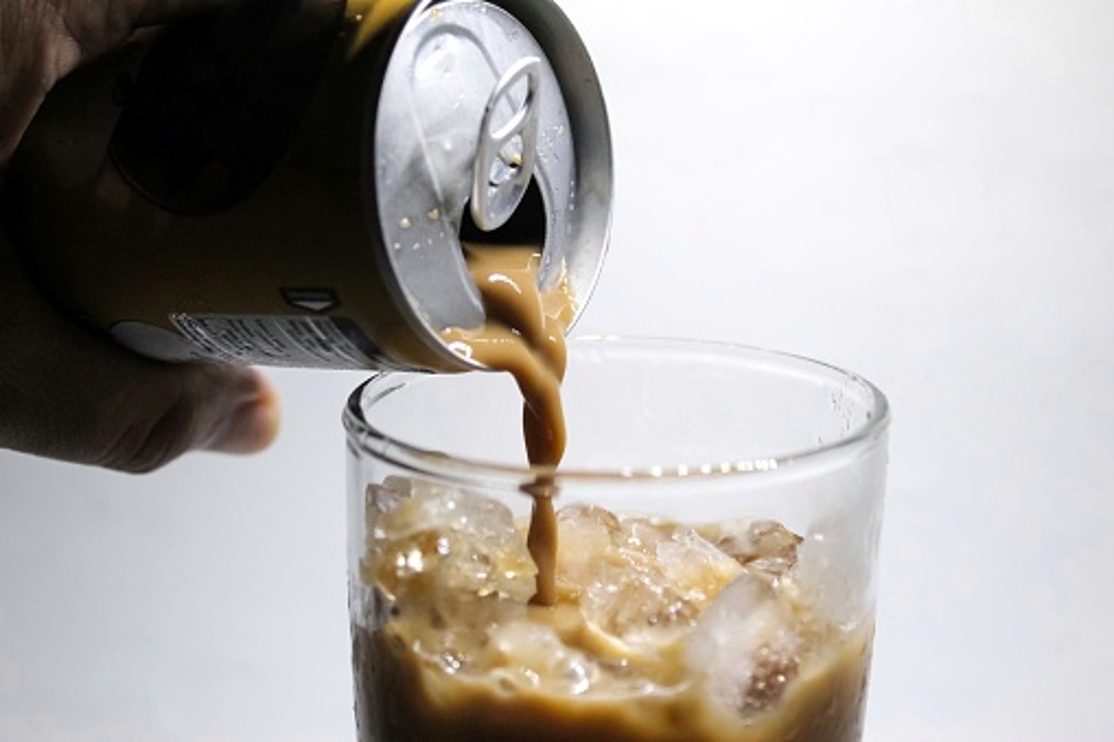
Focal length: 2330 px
What's the distance to the can's pull tab from the camera position? Answer in a sentence. Judging by eye, the can's pull tab is 0.322 meters from the camera.
Tell me which of the spot at (31, 375) and the spot at (495, 16) is more distant from the lens. Answer in a sentence. Between the spot at (495, 16) and the spot at (31, 375), the one that lies farther from the camera is the spot at (31, 375).
How far does the can opening @ (515, 226) sit from the can's pull tab @ (506, 147)? Answer in a sentence. The can's pull tab @ (506, 147) and the can opening @ (515, 226) sit about 0.016 meters from each other.
The glass rim: less than 0.5 meters from camera? yes
Camera distance of the can opening? Answer in a sentence. From where the picture was taken, the can opening is about 0.335 meters away.
Calculate the distance from the spot at (219, 300) to the glass rim @ (611, 476). Answer in a sentence. The distance from the spot at (219, 300) to the glass rim @ (611, 476) is 0.065 meters.
Please report the distance between the lens and the spot at (526, 204). Answer in a sentence. The range from the camera to the spot at (526, 204) is 0.335 meters.
Give me the depth of the spot at (219, 300). Answer in a sentence. The camera sees the spot at (219, 300) at a depth of 0.324 meters.
